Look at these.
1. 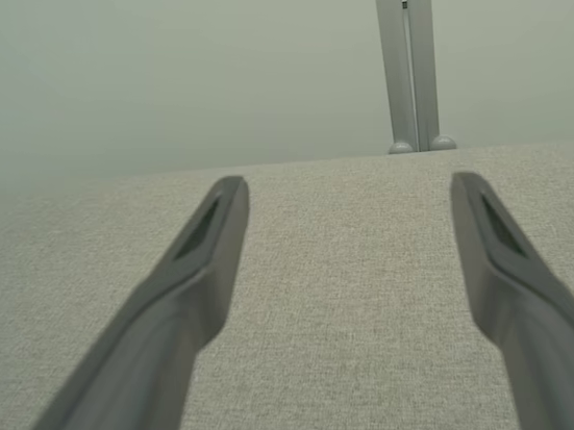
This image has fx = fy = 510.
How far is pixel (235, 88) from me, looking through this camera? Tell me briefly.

I'd say 792mm.

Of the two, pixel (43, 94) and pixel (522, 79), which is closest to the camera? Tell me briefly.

Pixel (522, 79) is closer.

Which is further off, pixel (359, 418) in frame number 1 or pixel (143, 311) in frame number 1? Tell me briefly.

My answer is pixel (359, 418) in frame number 1.

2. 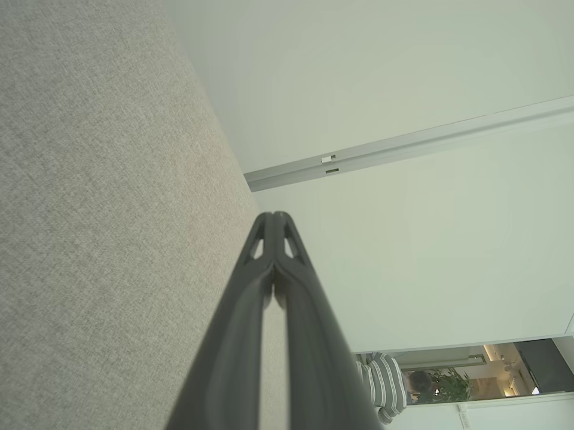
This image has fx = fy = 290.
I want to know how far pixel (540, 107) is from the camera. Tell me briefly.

626mm or so.

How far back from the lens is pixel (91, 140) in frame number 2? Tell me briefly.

About 171mm.

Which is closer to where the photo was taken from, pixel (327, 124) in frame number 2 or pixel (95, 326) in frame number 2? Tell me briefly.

Pixel (95, 326) in frame number 2 is nearer.

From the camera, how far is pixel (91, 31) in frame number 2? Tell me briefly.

The depth is 184mm.

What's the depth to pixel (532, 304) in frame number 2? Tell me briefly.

Depth: 1044mm.

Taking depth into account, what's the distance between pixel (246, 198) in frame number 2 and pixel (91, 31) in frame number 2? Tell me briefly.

I'd say 274mm.

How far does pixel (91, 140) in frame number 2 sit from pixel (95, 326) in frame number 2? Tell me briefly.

About 113mm apart.

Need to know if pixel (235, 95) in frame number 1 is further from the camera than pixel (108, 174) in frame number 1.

No

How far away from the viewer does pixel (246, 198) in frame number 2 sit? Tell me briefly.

It's about 426mm away.

